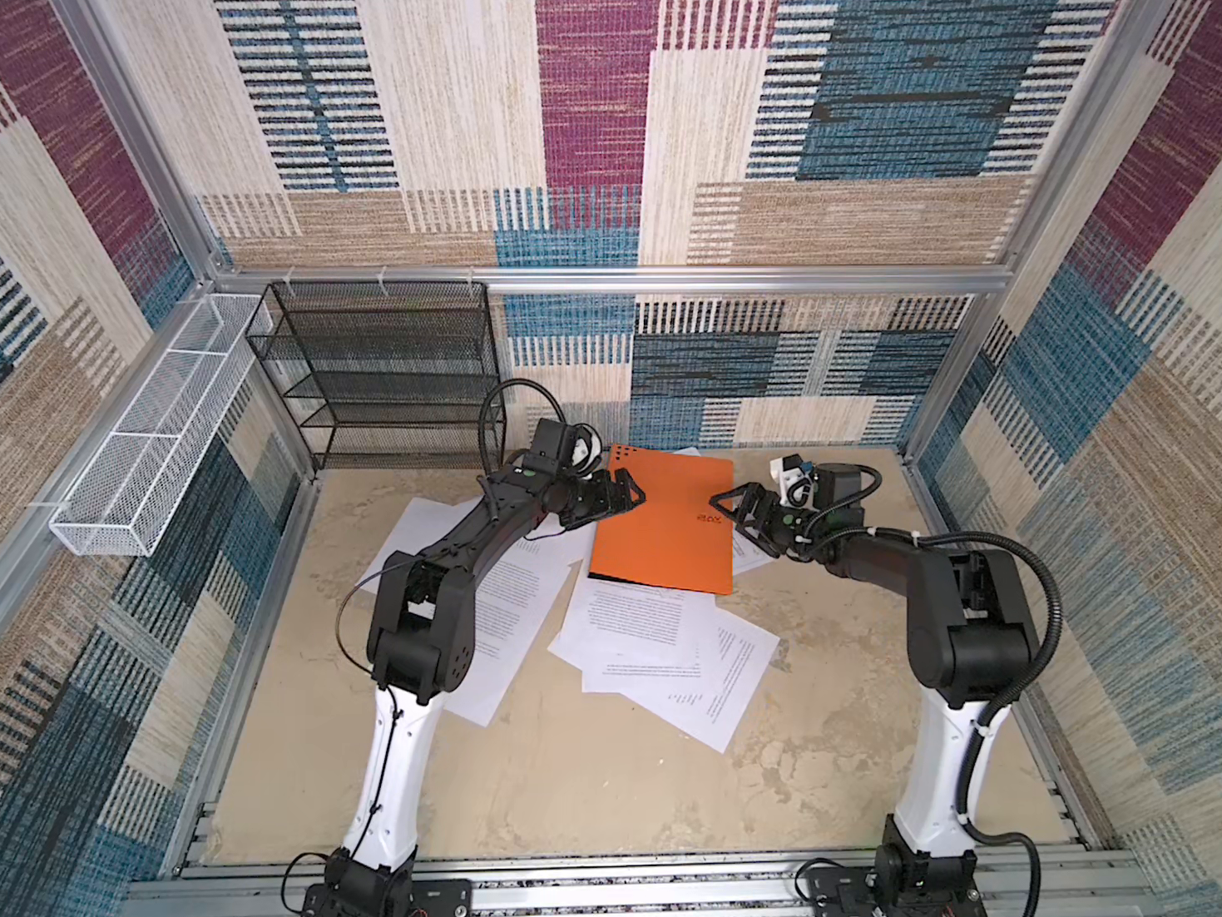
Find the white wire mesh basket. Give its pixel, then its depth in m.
(117, 503), 0.713 m
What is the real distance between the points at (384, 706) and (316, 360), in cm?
70.5
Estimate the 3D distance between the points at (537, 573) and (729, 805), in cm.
45.7
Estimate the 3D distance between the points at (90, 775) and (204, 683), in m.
0.218
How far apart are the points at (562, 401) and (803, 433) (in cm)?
48.3
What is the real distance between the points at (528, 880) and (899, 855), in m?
0.431
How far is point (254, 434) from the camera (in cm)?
109.3
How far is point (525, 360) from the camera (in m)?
1.113
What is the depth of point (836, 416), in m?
1.218
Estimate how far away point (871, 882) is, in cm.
75.3
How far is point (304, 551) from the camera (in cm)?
111.3
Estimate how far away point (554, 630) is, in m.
0.993
